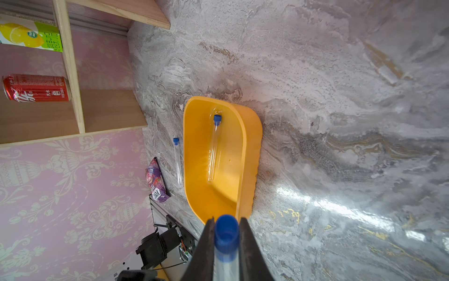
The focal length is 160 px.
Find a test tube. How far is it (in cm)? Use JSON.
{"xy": [217, 117], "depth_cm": 32.6}
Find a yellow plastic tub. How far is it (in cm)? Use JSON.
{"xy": [225, 195], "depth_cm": 36.9}
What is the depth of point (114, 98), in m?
0.662
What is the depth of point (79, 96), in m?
0.429
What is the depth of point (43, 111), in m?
0.498
